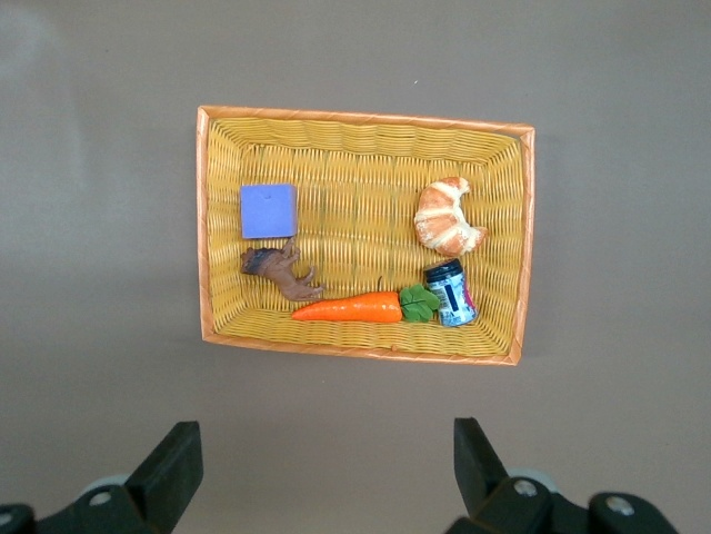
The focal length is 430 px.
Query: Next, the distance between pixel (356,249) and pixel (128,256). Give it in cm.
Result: Approximately 31.1 centimeters.
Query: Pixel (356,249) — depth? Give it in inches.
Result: Approximately 22.4 inches.
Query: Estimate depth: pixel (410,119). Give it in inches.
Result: Approximately 19.1 inches.
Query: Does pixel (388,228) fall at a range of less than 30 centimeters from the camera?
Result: No.
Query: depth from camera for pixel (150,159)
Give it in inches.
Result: Approximately 22.4 inches.
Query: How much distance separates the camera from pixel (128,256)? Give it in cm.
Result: Approximately 58.2 centimeters.
